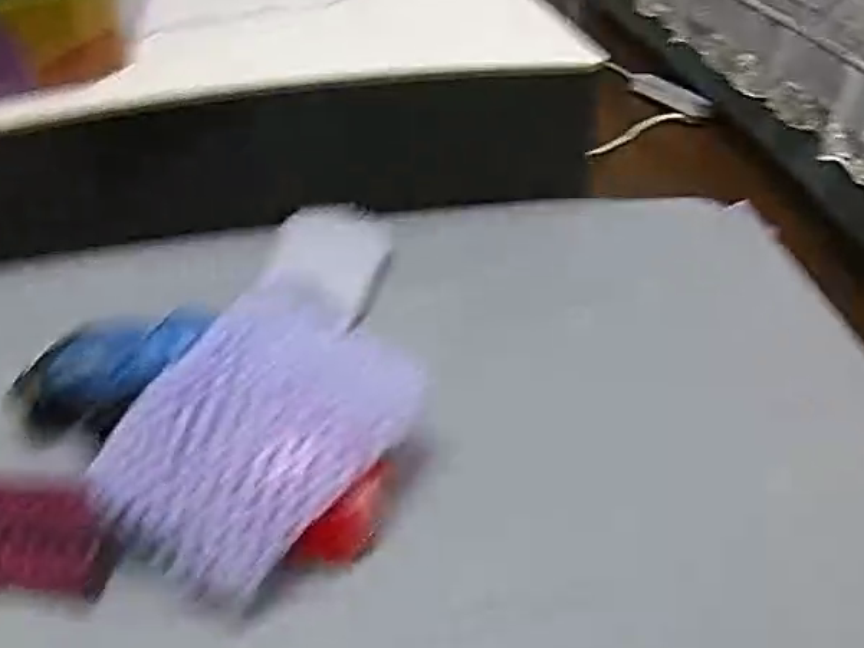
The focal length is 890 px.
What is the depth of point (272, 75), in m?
0.49
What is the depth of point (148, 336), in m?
0.39
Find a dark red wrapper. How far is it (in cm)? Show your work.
Position in the image: (19, 532)
Opposite edges: (23, 594), (31, 476)
Span in the image = √((31 - 23)² + (594 - 476)²) = 118 px
True span ≈ 5.0 cm
Distance from the camera = focal length × true span / span in the image = 890 × 5.0 / 118 = 37.7 cm
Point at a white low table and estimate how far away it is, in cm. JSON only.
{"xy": [227, 39], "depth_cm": 54.6}
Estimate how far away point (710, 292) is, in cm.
47.4
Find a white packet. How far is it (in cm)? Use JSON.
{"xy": [335, 253], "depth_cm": 47.2}
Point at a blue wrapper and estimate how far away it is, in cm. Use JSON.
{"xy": [107, 361], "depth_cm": 38.0}
